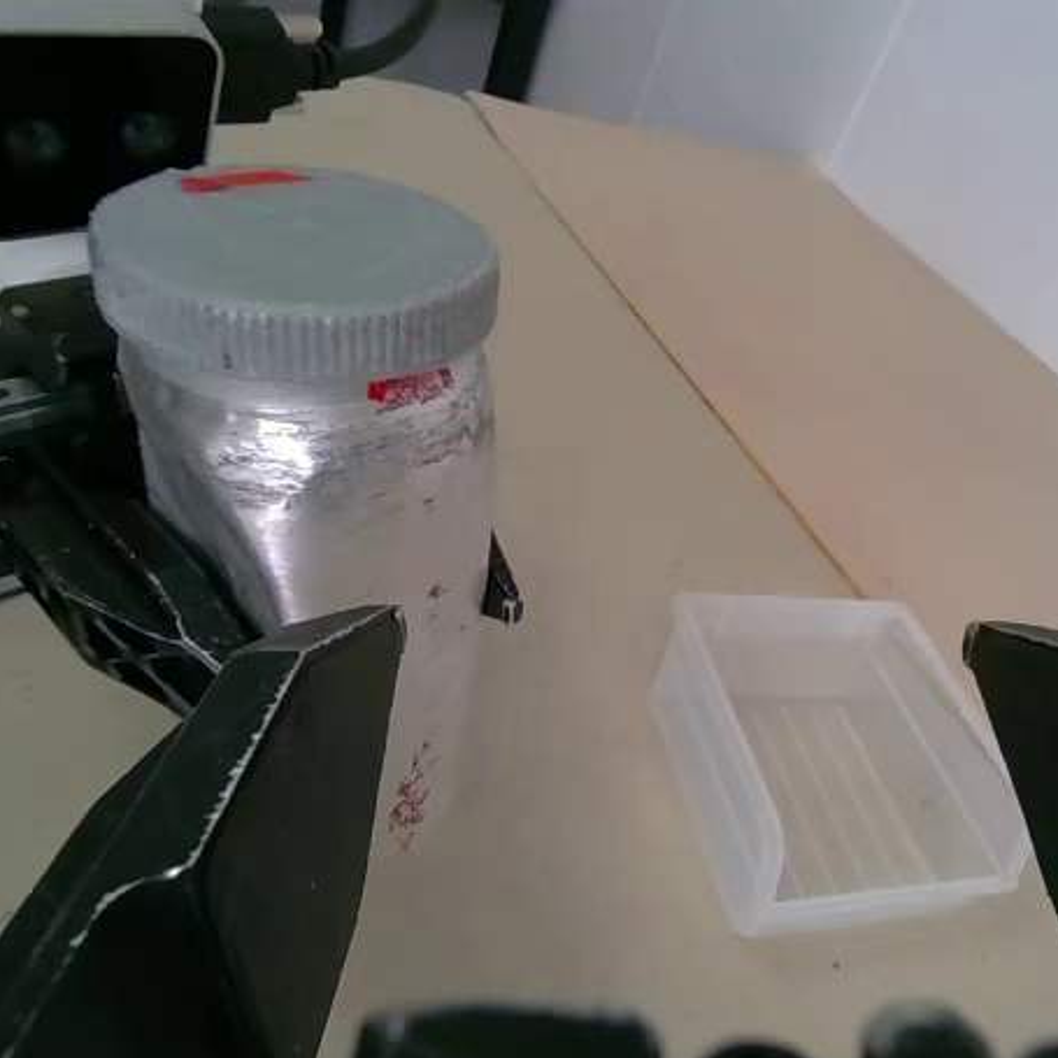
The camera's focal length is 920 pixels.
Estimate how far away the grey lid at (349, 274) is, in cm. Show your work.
Actual size ≈ 4.8 cm
Opposite edges: (94, 274), (496, 274)
Apparent size = 496 − 94 = 402 px
Depth = focal length × actual size ÷ apparent size = 920 × 4.8 ÷ 402 = 11.0 cm
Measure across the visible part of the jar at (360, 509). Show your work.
Actual size ≈ 5.0 cm
Opposite edges: (154, 509), (491, 509)
Apparent size = 491 − 154 = 337 px
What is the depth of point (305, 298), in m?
0.104
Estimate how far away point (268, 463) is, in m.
0.114
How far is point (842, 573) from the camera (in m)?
0.415
